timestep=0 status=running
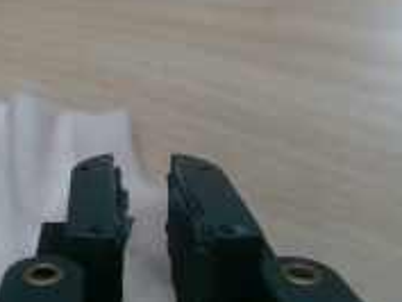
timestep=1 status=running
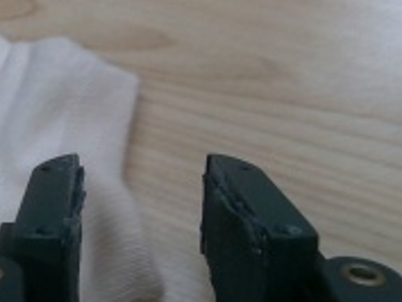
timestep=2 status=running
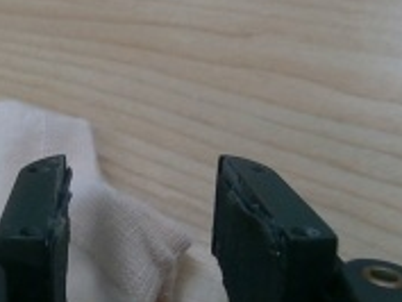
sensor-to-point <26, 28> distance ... 200 mm
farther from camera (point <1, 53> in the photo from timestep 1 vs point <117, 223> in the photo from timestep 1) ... point <1, 53> in the photo from timestep 1
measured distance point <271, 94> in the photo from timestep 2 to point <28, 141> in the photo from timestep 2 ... 79 mm
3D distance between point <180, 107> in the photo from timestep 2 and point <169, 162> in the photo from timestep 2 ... 22 mm
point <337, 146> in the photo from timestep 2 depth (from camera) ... 153 mm
